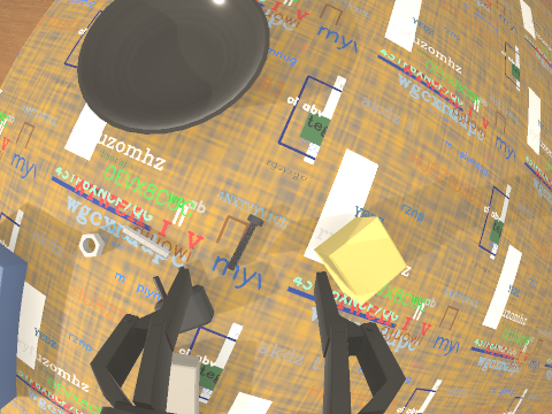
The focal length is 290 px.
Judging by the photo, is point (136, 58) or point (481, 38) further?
point (481, 38)

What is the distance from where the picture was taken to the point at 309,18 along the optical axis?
20.6cm

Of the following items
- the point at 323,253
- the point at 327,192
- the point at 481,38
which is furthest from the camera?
the point at 481,38

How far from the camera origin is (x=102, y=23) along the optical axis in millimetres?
157

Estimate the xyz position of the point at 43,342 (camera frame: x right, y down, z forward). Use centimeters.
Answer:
(-19.6, 11.6, 17.0)

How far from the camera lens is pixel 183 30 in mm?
189

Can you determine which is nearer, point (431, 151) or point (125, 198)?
point (125, 198)

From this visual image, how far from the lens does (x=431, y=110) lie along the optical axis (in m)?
0.21

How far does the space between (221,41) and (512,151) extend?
0.30 m

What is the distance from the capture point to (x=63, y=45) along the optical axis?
0.591 feet

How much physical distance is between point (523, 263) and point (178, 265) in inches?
13.15

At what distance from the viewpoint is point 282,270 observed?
196 mm

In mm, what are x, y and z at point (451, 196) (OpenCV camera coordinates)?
(149, -9, 214)

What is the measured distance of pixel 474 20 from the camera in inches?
9.11

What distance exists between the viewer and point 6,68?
3.183ft

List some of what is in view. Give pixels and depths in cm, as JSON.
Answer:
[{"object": "nut", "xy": [86, 247], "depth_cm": 17.6}, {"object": "block", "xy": [361, 258], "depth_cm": 16.3}, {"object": "plug", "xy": [196, 307], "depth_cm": 16.6}, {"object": "bolt", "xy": [244, 240], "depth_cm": 18.7}, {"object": "bowl", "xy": [170, 61], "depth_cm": 18.7}]

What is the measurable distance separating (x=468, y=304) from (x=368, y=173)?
157mm

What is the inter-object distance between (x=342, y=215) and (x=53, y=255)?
0.22 meters
